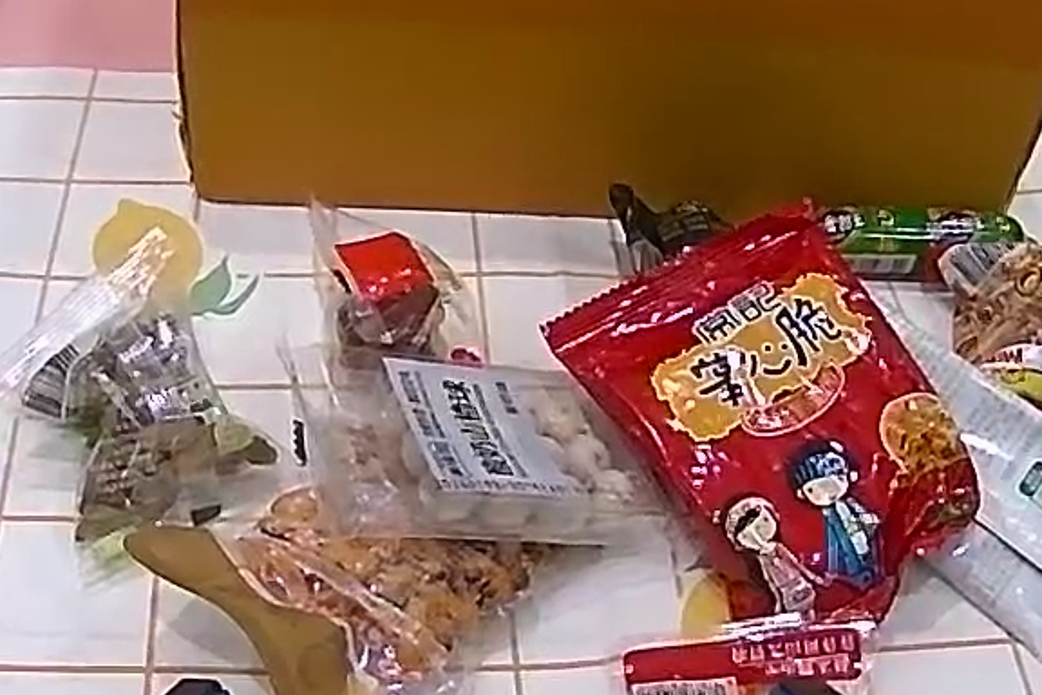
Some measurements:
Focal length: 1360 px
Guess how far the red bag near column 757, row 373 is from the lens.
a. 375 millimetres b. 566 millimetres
a. 375 millimetres
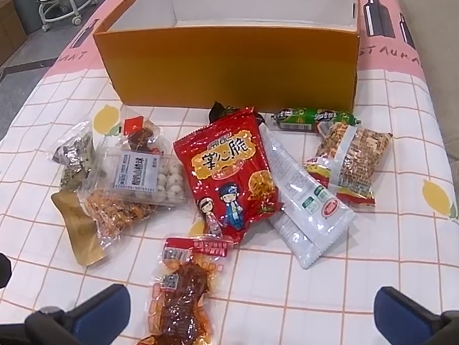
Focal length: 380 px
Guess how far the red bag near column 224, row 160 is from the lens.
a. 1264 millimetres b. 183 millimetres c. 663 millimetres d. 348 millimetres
d. 348 millimetres
